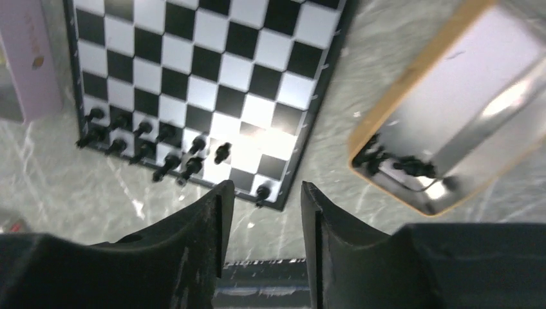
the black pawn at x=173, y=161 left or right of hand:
left
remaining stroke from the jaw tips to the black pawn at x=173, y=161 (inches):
5.1
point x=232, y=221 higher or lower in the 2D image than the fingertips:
lower
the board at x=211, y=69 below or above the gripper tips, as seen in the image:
above
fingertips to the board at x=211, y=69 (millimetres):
183
